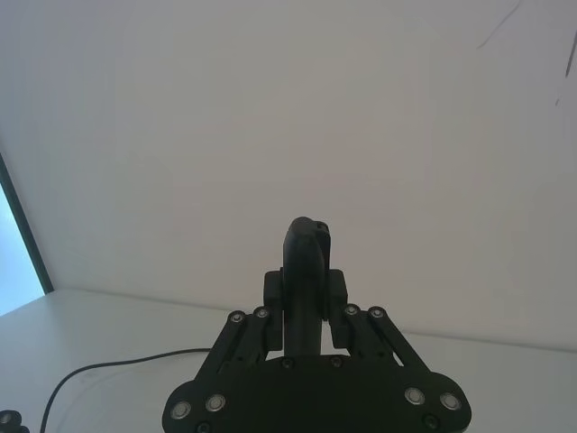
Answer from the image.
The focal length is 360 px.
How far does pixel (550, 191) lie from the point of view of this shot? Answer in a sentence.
The estimated depth of pixel (550, 191) from the camera is 384 millimetres.
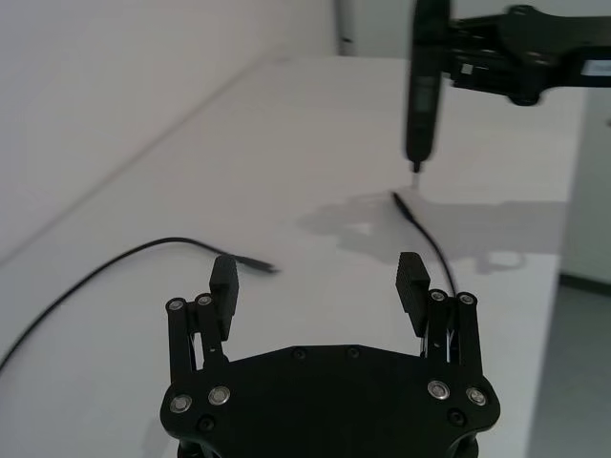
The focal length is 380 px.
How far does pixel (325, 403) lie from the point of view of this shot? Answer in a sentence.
The estimated depth of pixel (325, 403) from the camera is 98 millimetres.
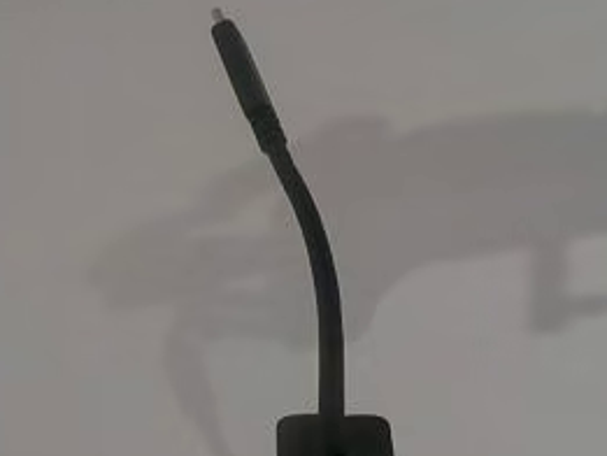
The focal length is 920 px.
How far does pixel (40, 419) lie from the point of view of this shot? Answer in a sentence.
The estimated depth of pixel (40, 419) from the camera is 336 millimetres.
